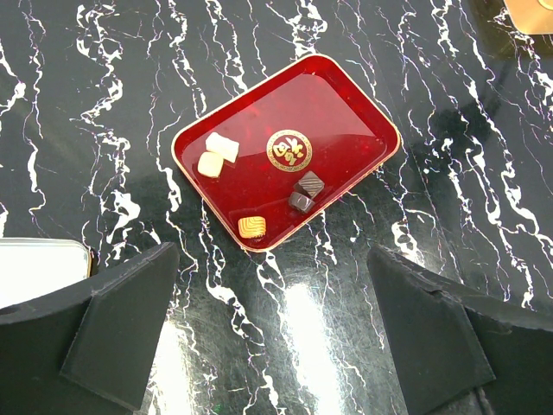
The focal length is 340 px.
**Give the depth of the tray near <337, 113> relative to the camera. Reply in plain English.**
Seen from the camera, the tray near <337, 113> lies at a depth of 42.8 centimetres.

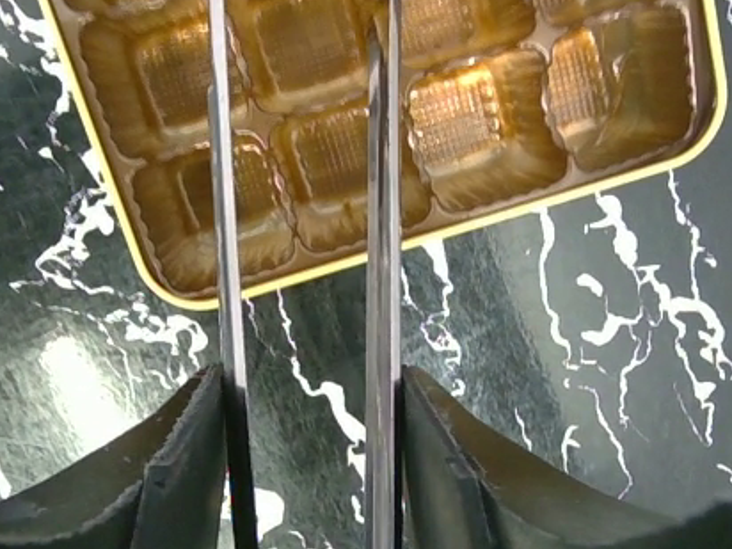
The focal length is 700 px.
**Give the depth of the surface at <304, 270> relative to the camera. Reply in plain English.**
Seen from the camera, the surface at <304, 270> lies at a depth of 21.1 centimetres.

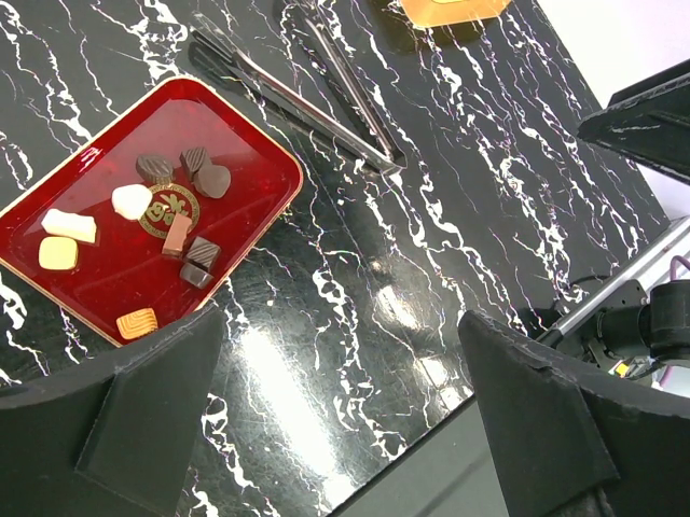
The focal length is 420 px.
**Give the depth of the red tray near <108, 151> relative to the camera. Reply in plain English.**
Seen from the camera, the red tray near <108, 151> lies at a depth of 38.4 centimetres.

